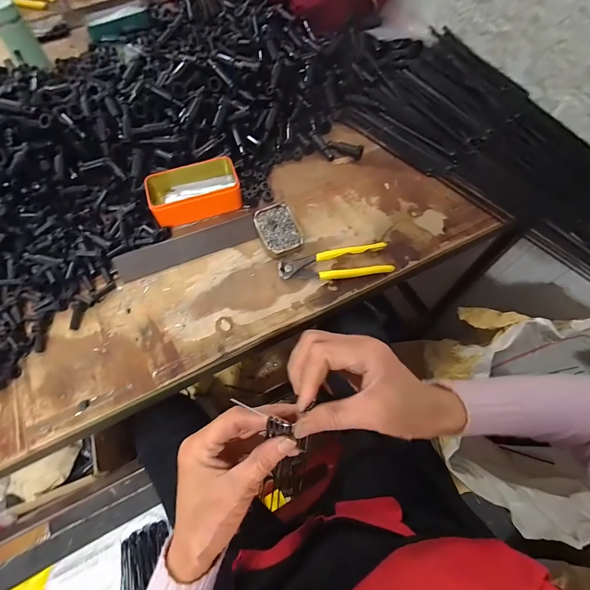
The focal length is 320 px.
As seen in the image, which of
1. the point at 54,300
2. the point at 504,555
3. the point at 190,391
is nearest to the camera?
the point at 504,555

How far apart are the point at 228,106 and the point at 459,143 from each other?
406 mm

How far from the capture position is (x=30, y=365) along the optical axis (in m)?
0.405

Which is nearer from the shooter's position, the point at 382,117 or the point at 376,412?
the point at 376,412

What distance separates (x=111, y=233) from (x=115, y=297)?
0.366 feet

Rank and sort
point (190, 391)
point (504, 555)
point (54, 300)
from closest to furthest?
point (504, 555) < point (54, 300) < point (190, 391)

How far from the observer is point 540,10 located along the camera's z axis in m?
0.515

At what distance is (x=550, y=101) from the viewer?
21.45 inches

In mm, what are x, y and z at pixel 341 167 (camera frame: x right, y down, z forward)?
(80, -222, 578)

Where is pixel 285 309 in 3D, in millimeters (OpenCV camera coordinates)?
(-14, 24, 454)

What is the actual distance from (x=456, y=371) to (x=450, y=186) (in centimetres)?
30.2

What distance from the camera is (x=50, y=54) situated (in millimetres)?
702

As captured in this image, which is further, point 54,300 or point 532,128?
point 532,128

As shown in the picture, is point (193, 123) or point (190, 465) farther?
point (193, 123)

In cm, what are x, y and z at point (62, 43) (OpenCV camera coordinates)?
(-53.4, -57.1, 72.6)

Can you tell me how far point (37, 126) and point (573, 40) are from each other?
0.802 m

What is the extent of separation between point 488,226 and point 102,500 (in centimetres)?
123.9

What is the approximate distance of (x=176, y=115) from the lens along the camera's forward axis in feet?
1.825

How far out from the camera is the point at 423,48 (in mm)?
661

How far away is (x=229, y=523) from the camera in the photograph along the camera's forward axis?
8.75 inches

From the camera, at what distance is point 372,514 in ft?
1.369

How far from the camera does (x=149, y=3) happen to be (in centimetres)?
77.2

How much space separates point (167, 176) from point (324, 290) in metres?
0.322
